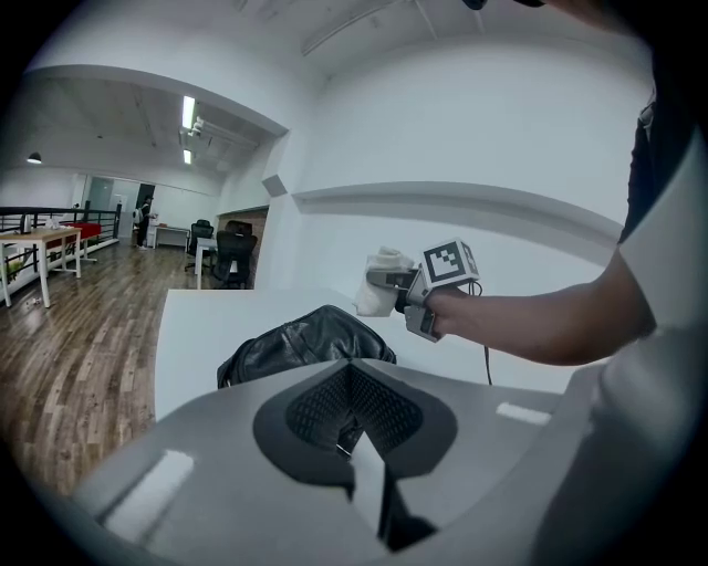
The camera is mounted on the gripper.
farther from viewpoint the surface at (x=418, y=331) vs the surface at (x=407, y=136) = the surface at (x=407, y=136)
the surface at (x=233, y=245) depth (from camera) = 1789 mm
the surface at (x=385, y=311) to the surface at (x=458, y=195) straight line = 782 mm
closer to camera (the surface at (x=385, y=311) vs the surface at (x=227, y=184)) = the surface at (x=385, y=311)
dist the surface at (x=233, y=245) to the surface at (x=407, y=136) = 2072 mm
camera-to-surface at (x=458, y=195) distance = 708 mm
estimated depth of the surface at (x=448, y=166) = 622 mm
straight-line distance the surface at (x=227, y=184) to the surface at (x=418, y=331) = 6247 mm
